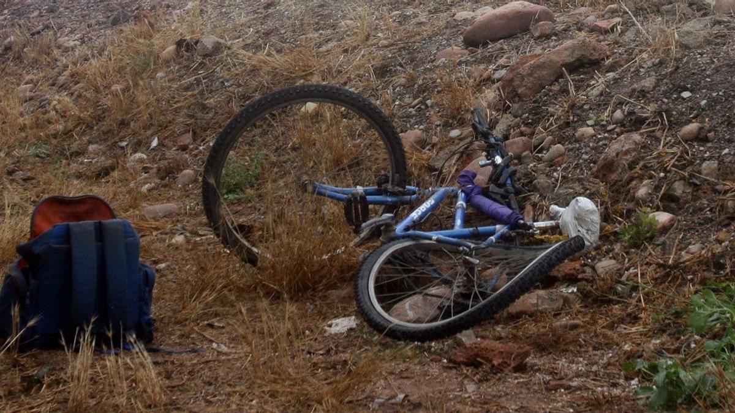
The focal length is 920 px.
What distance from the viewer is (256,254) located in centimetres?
410

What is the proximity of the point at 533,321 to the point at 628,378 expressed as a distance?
0.55 meters

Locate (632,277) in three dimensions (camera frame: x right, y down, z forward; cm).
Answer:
(103, 28, 357)

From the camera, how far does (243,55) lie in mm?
6602

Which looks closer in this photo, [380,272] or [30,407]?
[30,407]

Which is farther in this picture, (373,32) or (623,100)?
(373,32)

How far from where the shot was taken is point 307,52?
6320mm

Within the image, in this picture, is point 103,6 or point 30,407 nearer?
point 30,407

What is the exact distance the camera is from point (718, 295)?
129 inches

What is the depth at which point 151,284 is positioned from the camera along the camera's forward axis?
11.3ft

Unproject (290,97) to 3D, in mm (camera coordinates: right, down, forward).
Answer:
(-346, -491, 4152)

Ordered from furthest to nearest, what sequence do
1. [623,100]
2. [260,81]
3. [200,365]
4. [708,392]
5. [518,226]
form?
[260,81], [623,100], [518,226], [200,365], [708,392]

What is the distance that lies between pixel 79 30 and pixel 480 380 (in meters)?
6.48

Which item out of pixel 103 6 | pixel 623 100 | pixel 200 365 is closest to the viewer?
pixel 200 365

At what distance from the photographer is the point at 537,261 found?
11.2ft

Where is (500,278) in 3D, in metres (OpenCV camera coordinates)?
(0.52, 0.28, 3.61)

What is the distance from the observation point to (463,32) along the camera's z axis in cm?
600

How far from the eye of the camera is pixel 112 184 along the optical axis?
5531mm

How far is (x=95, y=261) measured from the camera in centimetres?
324

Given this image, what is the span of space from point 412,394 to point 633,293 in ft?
3.57

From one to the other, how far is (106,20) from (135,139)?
8.74 feet

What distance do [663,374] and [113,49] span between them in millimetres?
5846

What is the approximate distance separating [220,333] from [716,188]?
2.15 meters
